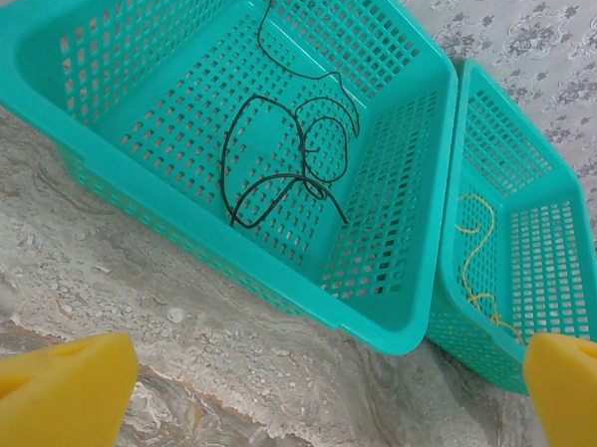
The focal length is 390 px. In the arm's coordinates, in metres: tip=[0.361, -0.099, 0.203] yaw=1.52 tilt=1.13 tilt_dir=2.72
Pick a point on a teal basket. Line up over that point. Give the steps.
Teal basket: at (134, 66)
Going straight down, the gripper lands at: (128, 406)
Offset right in the picture ≈ -0.060 m
Offset up in the picture ≈ 0.209 m
Picture right, in the arm's axes = (cos(yaw), sin(yaw)) = (cos(1.52), sin(1.52)) = (0.051, 0.999)
Picture up, in the arm's axes = (-sin(yaw), cos(yaw)) = (-0.999, 0.051)
Move = offset right × picture right + offset up × picture up = -0.060 × (0.051, 0.999) + 0.209 × (-0.999, 0.051) = (-0.212, -0.049) m
Goal = tip + move = (0.361, -0.099) + (-0.212, -0.049) = (0.149, -0.148) m
Distance to move = √((-0.212)² + (-0.049)²) = 0.218 m
Lined up before moving (within 0.02 m)? 0.218 ≥ 0.02, so no
